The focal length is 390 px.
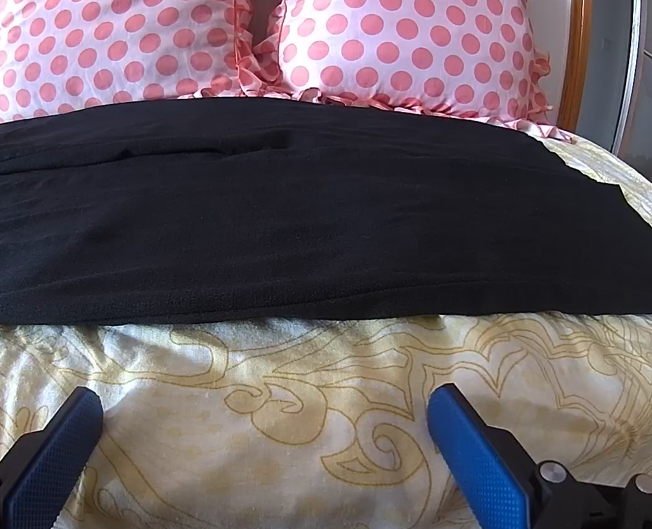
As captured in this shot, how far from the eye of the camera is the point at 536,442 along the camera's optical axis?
0.100 m

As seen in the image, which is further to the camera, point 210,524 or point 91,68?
point 91,68

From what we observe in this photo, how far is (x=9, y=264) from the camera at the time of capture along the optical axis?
15.3cm

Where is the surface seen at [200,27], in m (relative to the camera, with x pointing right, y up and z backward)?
(-0.152, 0.315, -0.427)

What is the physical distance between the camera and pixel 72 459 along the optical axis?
0.074 metres

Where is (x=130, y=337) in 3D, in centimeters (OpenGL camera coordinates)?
(-7.0, -2.7, -12.8)

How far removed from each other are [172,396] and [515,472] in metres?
0.097

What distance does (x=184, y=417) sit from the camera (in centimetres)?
10.3

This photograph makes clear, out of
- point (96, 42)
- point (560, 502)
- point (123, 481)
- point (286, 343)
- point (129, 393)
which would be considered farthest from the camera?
point (96, 42)

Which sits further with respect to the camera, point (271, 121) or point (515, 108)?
point (515, 108)

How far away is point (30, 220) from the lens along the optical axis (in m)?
0.189

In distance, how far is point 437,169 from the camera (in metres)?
0.273

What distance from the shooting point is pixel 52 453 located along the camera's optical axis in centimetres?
6.6

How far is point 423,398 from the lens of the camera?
118 mm

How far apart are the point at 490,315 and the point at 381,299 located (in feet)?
0.151

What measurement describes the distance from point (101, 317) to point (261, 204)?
0.112 meters

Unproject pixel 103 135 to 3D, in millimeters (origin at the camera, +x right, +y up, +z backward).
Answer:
(-194, 119, -294)

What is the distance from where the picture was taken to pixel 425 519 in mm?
93

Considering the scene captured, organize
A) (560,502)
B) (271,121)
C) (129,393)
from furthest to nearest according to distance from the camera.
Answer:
(271,121) → (129,393) → (560,502)

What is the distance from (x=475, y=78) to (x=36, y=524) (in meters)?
0.573

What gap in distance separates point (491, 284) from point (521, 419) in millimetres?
68

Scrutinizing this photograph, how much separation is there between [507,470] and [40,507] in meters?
0.101

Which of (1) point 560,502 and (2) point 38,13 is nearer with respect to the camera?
(1) point 560,502
